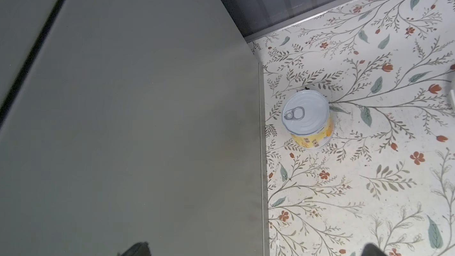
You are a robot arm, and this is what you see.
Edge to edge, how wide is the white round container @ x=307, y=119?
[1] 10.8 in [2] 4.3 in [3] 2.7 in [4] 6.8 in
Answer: 3
